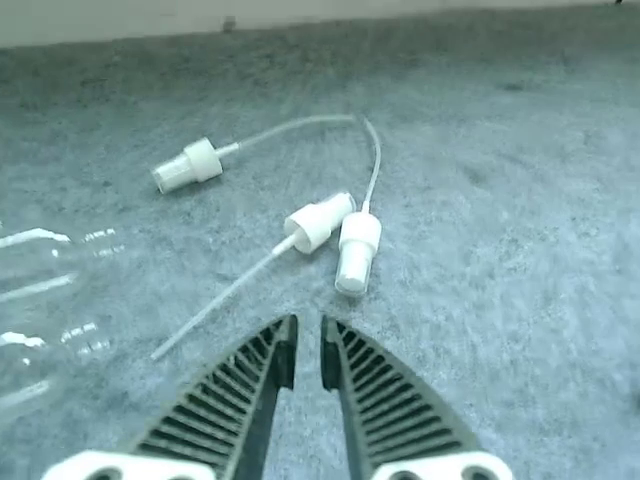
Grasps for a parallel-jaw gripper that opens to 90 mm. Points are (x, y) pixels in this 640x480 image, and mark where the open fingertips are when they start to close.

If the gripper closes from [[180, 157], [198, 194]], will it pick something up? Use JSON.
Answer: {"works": true}

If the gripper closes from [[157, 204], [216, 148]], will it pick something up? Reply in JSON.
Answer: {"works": true}

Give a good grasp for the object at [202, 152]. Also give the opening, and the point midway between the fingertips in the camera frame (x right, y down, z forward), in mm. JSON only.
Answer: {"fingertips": [[133, 190], [241, 160]], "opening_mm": 69, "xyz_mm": [-91, -42, 290]}

